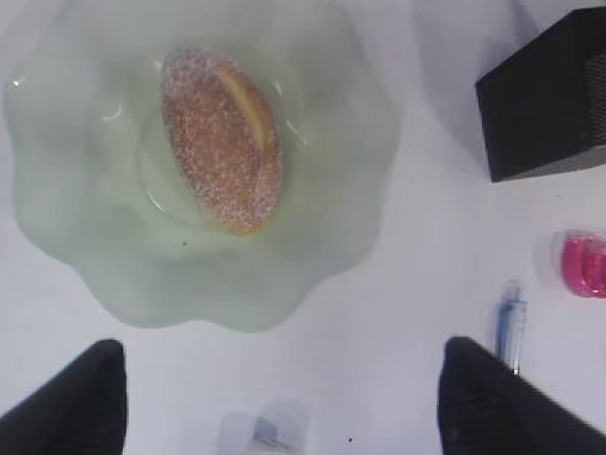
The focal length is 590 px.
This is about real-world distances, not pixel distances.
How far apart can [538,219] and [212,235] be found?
0.223 m

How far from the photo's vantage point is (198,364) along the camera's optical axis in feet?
1.200

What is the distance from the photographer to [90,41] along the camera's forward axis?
331mm

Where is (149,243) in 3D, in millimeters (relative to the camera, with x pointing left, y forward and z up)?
(96, 364, -10)

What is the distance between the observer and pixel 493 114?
1.299 feet

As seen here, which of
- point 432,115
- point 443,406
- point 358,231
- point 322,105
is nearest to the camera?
point 443,406

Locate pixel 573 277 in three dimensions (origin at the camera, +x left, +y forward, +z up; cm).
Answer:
(-18.0, 40.6, -3.3)

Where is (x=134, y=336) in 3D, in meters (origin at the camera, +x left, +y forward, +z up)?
(0.105, 0.360, -0.067)

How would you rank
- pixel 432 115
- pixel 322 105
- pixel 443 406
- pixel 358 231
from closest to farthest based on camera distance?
1. pixel 443 406
2. pixel 358 231
3. pixel 322 105
4. pixel 432 115

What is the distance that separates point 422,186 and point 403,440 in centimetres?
16.6

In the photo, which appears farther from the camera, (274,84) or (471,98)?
(471,98)

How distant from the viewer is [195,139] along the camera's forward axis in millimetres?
314

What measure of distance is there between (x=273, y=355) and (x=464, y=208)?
6.40 inches

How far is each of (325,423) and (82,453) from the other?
0.300 metres

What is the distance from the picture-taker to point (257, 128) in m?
0.324

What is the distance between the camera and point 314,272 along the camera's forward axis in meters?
0.384

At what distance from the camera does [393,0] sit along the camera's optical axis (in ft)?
1.343

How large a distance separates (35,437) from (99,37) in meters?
0.300

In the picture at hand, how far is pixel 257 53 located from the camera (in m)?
0.368

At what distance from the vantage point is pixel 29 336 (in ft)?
1.148

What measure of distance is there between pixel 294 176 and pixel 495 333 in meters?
0.171

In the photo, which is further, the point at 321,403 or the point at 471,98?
the point at 471,98

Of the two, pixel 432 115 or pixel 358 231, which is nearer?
pixel 358 231
